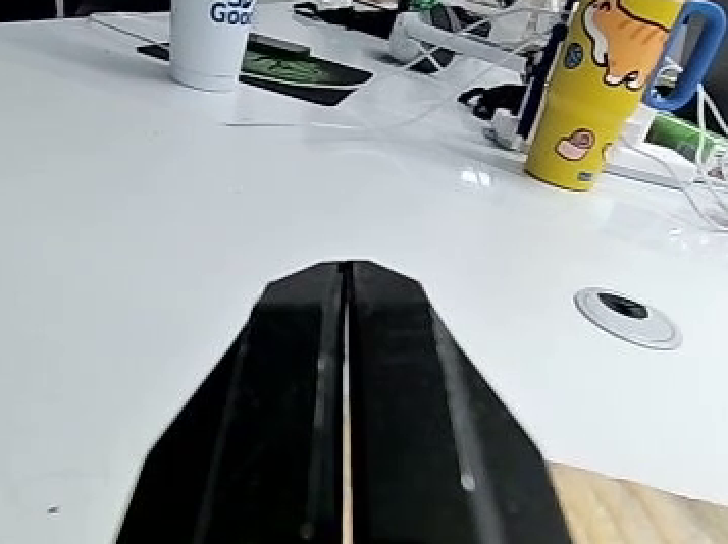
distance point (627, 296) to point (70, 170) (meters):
0.345
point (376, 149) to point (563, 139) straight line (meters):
0.177
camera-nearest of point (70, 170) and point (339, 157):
point (70, 170)
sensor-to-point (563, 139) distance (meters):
0.577
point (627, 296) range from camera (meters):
0.391
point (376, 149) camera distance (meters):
0.550
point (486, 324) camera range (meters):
0.315
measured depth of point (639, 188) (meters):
0.664
